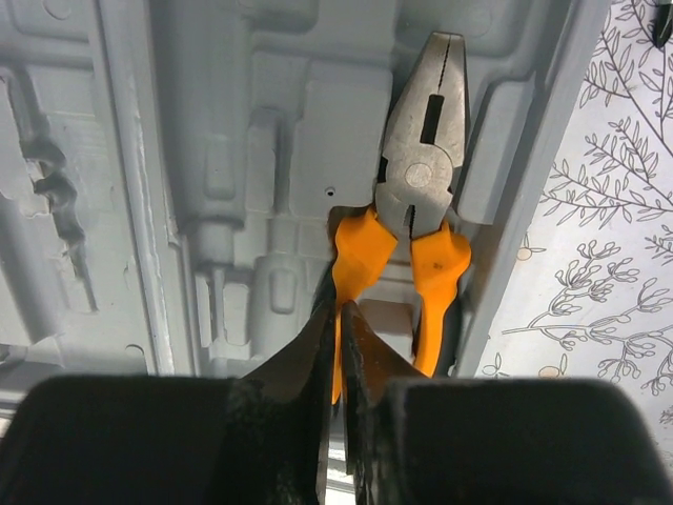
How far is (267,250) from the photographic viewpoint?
147mm

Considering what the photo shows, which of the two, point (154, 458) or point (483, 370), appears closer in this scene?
point (154, 458)

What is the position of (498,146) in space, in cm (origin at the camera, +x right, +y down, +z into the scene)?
(4.7, -3.3, 12.2)

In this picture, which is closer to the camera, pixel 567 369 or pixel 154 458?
pixel 154 458

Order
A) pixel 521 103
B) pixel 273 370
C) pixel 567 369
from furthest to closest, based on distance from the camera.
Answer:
pixel 567 369 → pixel 521 103 → pixel 273 370

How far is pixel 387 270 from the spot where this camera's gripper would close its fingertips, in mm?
24

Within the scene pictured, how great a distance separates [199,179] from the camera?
144 mm

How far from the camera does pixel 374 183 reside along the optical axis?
0.428 ft

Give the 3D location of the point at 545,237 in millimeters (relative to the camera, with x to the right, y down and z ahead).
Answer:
(79, -8, 158)

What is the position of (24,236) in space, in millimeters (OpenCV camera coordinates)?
(-121, -8, 156)

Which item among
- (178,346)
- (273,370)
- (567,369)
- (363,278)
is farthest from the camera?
(567,369)

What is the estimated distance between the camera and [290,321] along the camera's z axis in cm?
16.8

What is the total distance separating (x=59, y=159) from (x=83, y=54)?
3.8 cm

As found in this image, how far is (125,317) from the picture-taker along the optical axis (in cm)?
18.7

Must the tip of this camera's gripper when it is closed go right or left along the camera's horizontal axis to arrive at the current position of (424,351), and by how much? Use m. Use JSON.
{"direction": "right", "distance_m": 0.032}

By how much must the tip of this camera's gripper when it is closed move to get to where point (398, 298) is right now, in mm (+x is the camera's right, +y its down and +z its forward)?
(24, -2, 16)

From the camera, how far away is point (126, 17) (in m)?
0.107

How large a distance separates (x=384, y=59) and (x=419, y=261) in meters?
0.062

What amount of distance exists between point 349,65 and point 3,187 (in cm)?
12.4

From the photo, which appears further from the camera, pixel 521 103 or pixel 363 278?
pixel 363 278

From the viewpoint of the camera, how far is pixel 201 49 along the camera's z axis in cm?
12.1

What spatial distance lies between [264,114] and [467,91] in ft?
0.194

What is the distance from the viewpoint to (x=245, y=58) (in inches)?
4.77

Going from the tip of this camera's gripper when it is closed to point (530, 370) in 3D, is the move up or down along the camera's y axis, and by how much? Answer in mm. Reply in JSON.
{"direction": "down", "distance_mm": 35}

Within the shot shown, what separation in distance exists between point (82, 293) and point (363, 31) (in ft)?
0.507

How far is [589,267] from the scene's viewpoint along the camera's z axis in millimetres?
164

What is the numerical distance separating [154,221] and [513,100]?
0.389 ft
